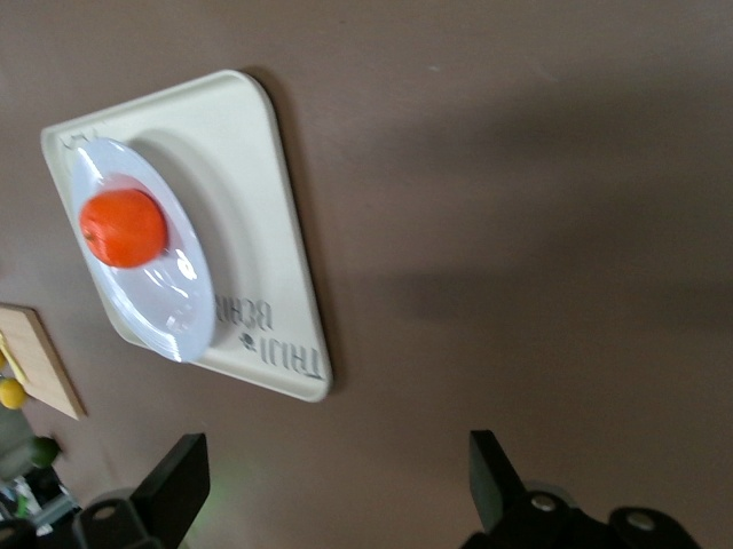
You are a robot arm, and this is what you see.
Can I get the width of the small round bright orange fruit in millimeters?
Something like 66 mm.
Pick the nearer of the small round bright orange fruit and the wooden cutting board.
The small round bright orange fruit is in front.
